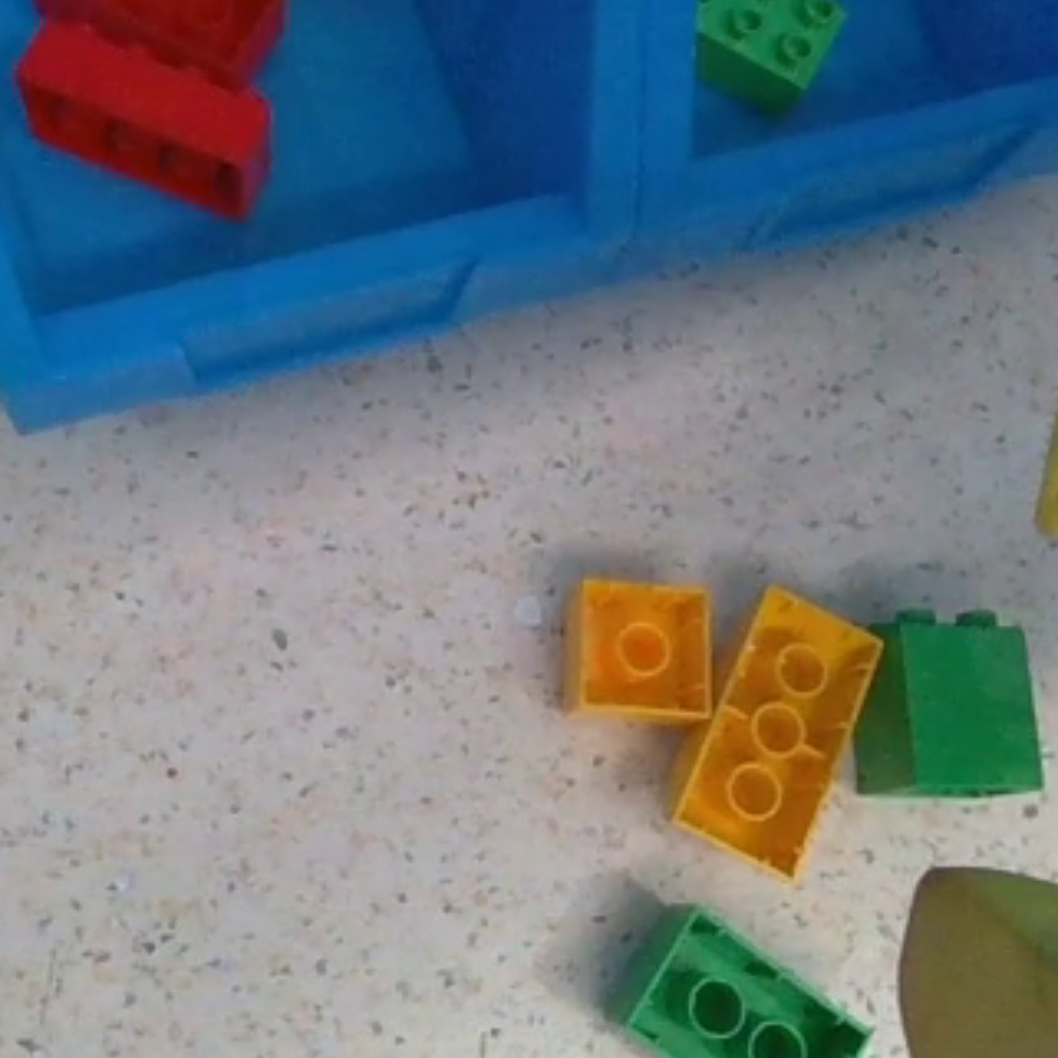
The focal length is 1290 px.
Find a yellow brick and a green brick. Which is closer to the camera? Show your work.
Yellow brick: pixel (759, 766), depth ≈ 30.0 cm
Green brick: pixel (766, 31), depth ≈ 36.5 cm
Comparison: 30.0 < 36.5
Closer to the camera: yellow brick
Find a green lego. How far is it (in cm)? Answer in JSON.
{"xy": [749, 1029], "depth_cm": 28.3}
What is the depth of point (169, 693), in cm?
31.5
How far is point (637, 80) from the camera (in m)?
0.28
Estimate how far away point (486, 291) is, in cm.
31.4
